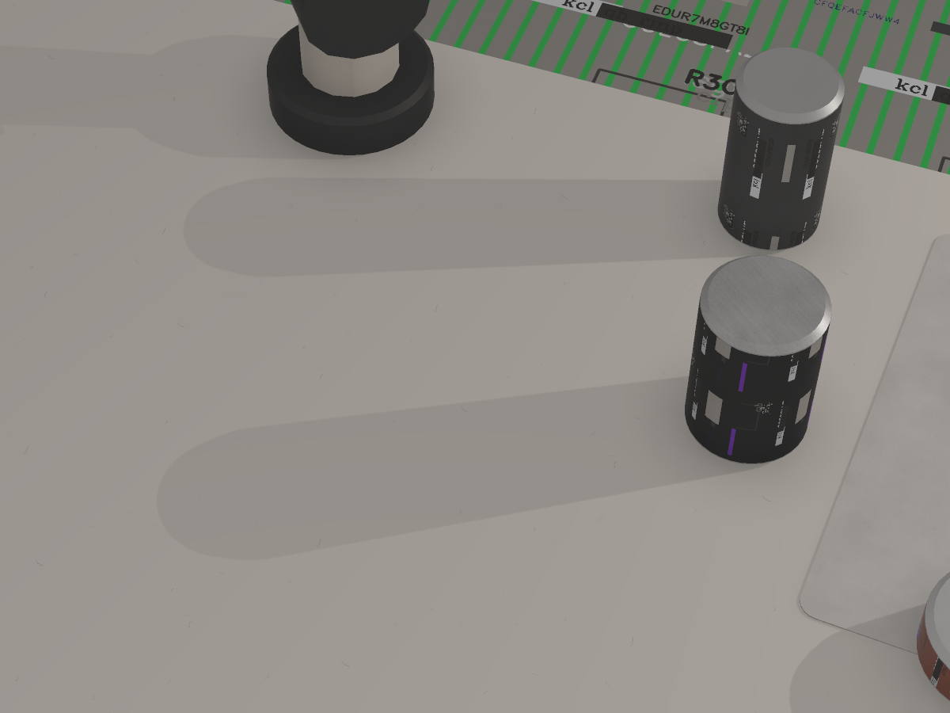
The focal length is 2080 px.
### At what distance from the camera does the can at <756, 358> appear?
1.15 meters

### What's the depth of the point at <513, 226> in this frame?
1.35 meters

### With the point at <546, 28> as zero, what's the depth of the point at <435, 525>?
-1.22 meters

